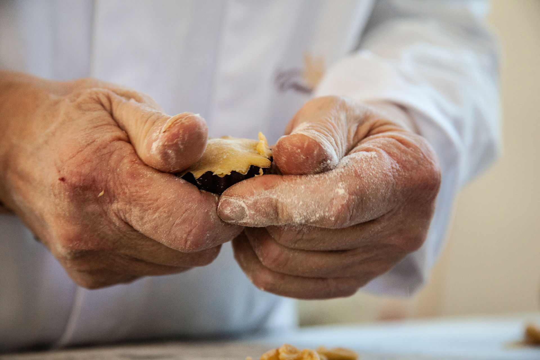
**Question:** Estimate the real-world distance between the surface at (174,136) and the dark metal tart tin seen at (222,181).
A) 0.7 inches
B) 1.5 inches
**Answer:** B

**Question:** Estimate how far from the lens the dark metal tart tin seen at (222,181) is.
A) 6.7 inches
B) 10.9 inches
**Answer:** B

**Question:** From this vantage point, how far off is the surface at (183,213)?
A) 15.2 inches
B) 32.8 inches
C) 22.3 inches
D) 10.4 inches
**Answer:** D

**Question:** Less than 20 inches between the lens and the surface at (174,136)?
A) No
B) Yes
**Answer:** B

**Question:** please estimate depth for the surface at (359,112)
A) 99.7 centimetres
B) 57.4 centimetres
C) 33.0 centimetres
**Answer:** C

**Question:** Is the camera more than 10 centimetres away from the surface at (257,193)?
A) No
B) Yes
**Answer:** B

